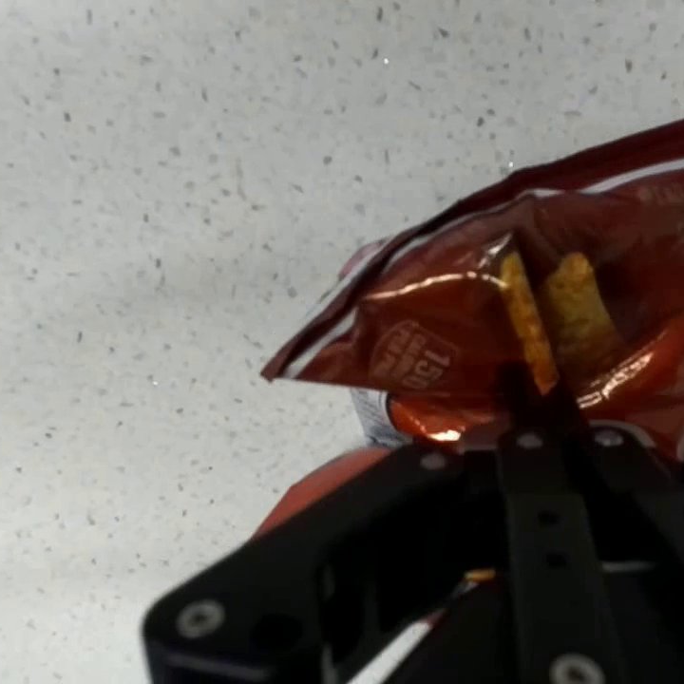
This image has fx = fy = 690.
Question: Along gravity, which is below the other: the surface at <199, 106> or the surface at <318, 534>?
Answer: the surface at <199, 106>

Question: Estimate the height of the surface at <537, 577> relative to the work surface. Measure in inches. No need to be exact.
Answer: approximately 5 inches

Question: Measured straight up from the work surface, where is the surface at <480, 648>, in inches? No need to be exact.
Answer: approximately 5 inches

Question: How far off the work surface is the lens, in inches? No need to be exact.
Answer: approximately 8 inches

